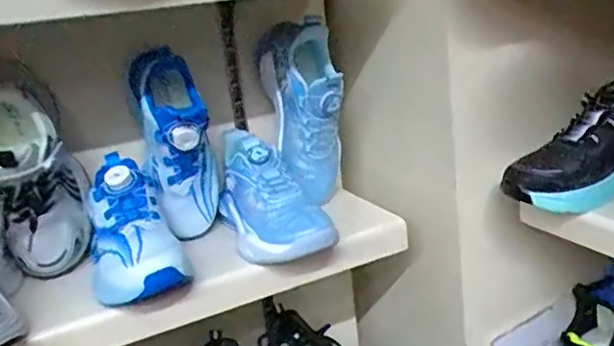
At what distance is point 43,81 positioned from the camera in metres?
0.570

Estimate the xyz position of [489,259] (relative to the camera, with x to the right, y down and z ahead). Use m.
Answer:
(0.227, 0.108, 0.715)

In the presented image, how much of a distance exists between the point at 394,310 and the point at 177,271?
46.2 centimetres

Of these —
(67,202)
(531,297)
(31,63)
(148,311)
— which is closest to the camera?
(31,63)

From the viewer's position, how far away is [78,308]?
0.589 meters

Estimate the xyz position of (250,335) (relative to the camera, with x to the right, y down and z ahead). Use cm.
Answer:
(-8.6, 24.6, 86.9)

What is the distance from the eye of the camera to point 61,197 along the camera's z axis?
0.643 m

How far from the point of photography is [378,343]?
0.959 metres

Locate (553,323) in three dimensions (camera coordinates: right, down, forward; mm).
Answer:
(338, 206, 787)

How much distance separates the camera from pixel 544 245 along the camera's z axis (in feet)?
2.454

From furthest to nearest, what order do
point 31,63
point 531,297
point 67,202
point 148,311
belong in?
point 531,297
point 67,202
point 148,311
point 31,63

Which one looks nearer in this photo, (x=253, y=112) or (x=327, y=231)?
(x=327, y=231)

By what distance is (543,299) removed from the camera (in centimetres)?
77.0

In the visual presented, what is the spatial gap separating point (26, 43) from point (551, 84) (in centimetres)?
59.4

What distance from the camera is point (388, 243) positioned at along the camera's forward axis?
0.700m

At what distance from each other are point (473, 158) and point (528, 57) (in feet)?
0.472

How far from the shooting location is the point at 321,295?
0.870m

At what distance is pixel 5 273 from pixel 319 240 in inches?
12.87

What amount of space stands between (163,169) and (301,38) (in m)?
0.236

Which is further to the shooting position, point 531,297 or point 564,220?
point 531,297

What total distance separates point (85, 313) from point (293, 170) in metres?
0.299

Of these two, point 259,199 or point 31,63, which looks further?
point 259,199

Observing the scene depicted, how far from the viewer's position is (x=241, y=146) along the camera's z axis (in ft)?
2.370
